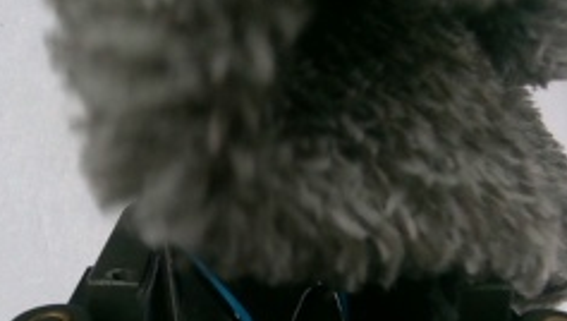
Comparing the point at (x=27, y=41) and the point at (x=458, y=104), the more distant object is the point at (x=27, y=41).
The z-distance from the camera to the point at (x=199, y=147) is 51 millimetres.
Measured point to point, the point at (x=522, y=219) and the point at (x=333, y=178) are 25 millimetres apart.
